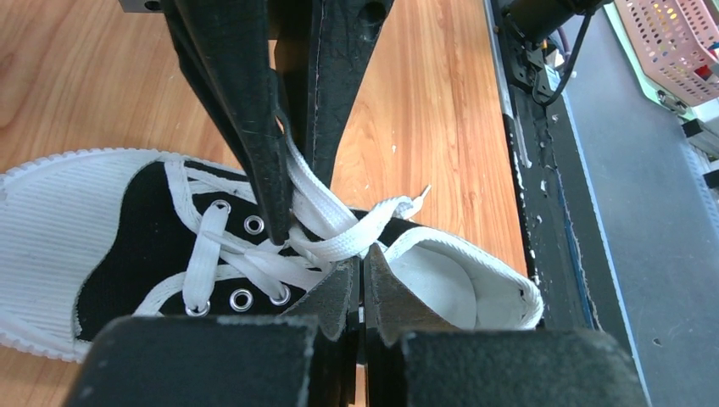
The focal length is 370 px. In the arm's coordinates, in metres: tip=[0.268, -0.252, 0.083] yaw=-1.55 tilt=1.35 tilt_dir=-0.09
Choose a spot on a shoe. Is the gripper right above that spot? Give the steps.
Shoe: pixel (133, 236)
Going straight down, the gripper lands at: (303, 287)
Error right in the picture ≈ -0.084 m
Error up in the picture ≈ 0.002 m
Picture right, in the arm's axes = (cos(yaw), sin(yaw)) = (cos(-1.55), sin(-1.55)) = (0.021, -1.000)
Picture up, in the arm's axes = (-sin(yaw), cos(yaw)) = (1.000, 0.021)
Move = error right × picture right + error up × picture up = -0.084 × (0.021, -1.000) + 0.002 × (1.000, 0.021) = (0.000, 0.084) m
Goal = tip + move = (0.268, -0.252) + (0.000, 0.084) = (0.268, -0.168) m
Distance to move = √(0.000² + 0.084²) = 0.084 m
Lined up (within 0.02 m)? 0.084 ≥ 0.02, so no
